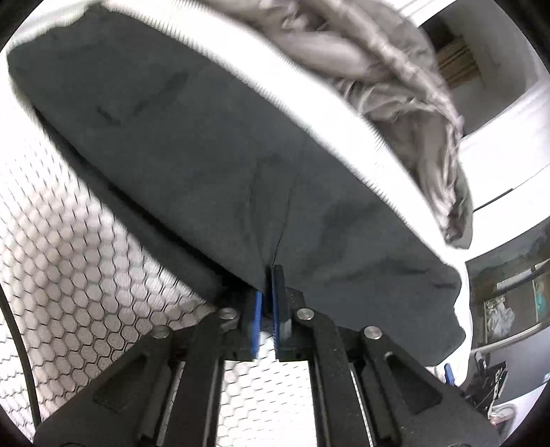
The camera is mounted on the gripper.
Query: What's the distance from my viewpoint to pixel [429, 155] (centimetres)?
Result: It's roughly 51.9 cm from the lens.
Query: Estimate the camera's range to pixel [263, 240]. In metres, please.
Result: It's about 0.126 m away.
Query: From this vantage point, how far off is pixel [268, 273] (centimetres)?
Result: 11.5 cm or so.
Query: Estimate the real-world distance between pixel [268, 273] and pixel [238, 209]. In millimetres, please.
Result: About 41 mm apart.
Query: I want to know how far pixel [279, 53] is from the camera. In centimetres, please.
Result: About 34.9 cm.
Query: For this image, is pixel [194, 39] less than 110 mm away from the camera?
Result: no
